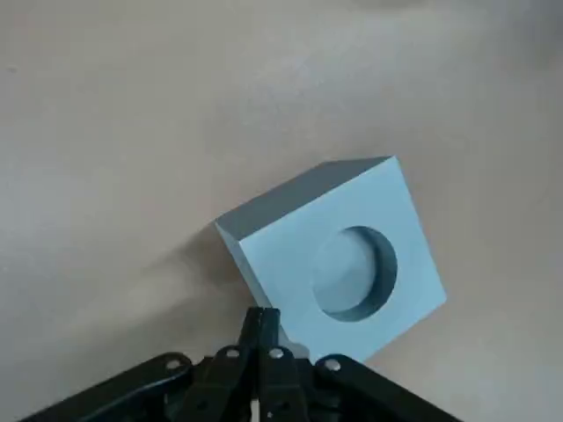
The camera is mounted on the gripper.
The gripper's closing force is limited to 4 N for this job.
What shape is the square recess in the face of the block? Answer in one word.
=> Round
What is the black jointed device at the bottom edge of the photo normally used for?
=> It is a gripper, normally used for grasping and holding objects.
Which is nearer in depth, the block at (339, 258) or the point at (493, 105)?
=> The block at (339, 258)
Estimate the camera's range to the point at (41, 63). [mm] Roughly is fine.
=> 183 mm
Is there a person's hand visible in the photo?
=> No, there isn't.
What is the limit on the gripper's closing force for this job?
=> The closing force is limited to 4 N.
